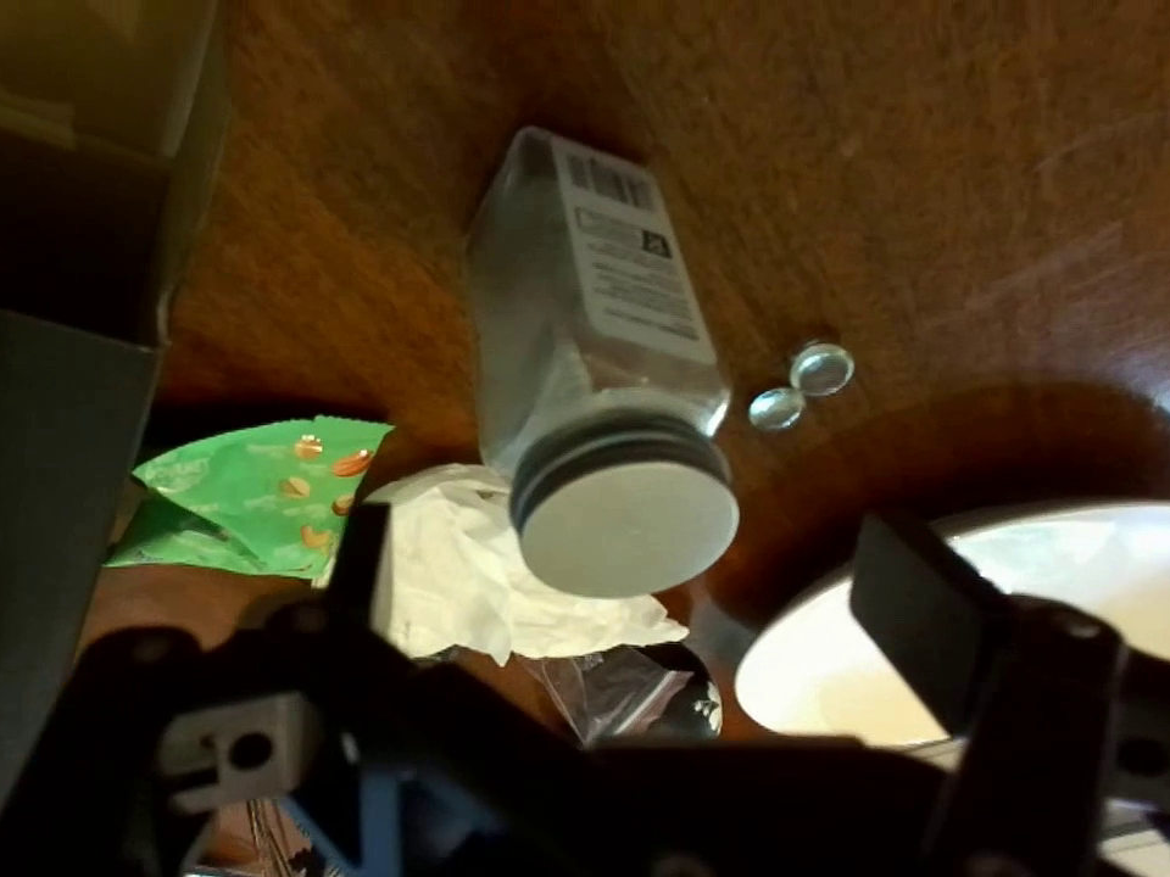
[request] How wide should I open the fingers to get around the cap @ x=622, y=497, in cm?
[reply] Approximately 4.0 centimetres.
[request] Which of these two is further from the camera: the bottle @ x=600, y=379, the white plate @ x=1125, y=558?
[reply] The white plate is further away.
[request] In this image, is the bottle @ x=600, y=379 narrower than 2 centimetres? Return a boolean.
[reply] false
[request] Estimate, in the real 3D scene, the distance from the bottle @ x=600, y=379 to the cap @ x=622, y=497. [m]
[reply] Straight line: 0.023 metres.
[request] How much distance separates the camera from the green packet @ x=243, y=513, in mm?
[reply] 297 millimetres, roughly.
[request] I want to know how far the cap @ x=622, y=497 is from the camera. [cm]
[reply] It's roughly 16.4 centimetres from the lens.
